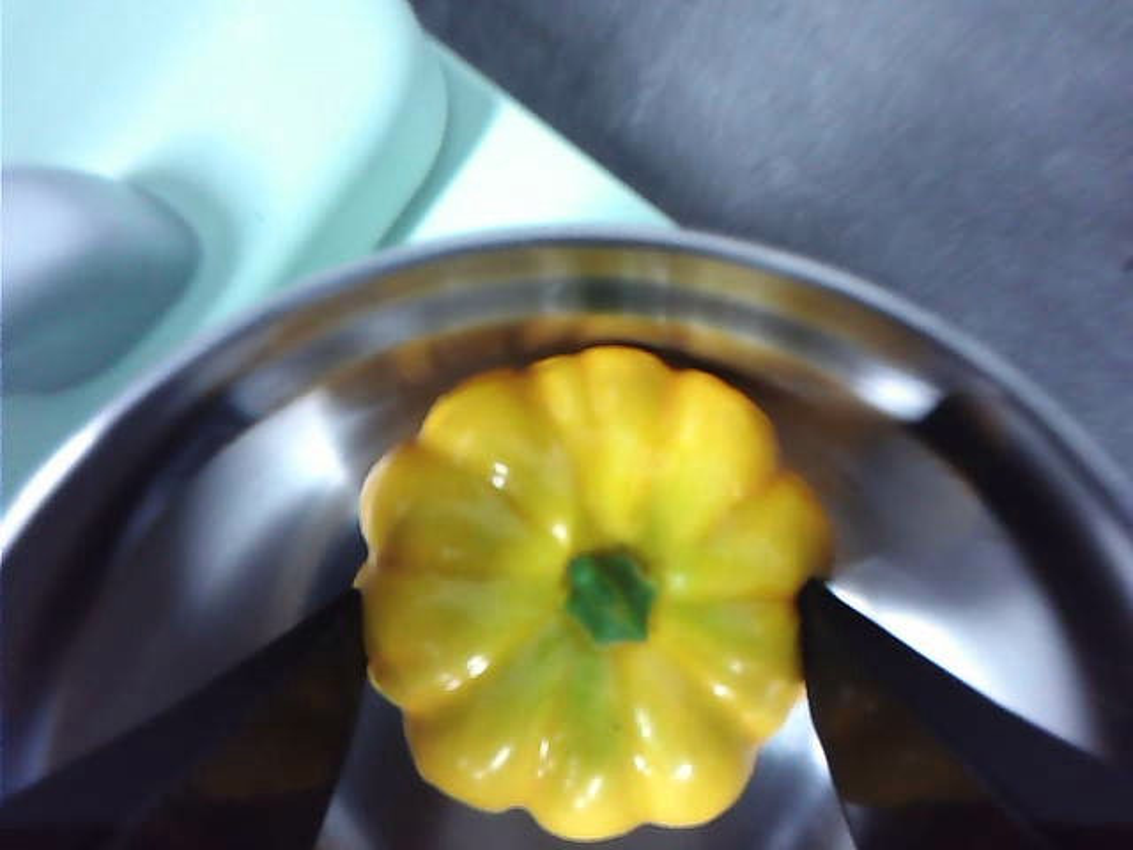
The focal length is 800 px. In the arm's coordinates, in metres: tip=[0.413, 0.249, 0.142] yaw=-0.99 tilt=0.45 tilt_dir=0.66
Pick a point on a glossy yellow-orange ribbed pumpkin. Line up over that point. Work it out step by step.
Glossy yellow-orange ribbed pumpkin: pixel (592, 707)
Where the gripper would land: (587, 614)
Offset right in the image ~ 0.001 m
Offset up in the image ~ -0.013 m
Image right, in the arm's axes = (cos(yaw), sin(yaw)) = (cos(-0.99), sin(-0.99)) = (0.549, -0.836)
Image up, in the arm's axes = (-sin(yaw), cos(yaw)) = (0.836, 0.549)
Move = offset right * image right + offset up * image up = 0.001 * (0.549, -0.836) + (-0.013) * (0.836, 0.549) = (-0.010, -0.008) m
New position = tip + move = (0.413, 0.249) + (-0.010, -0.008) = (0.403, 0.241) m
Distance to move = sqrt((-0.010)**2 + (-0.008)**2) = 0.013 m
Lined up to begin with (within 0.02 m)? 0.013 < 0.02, so yes
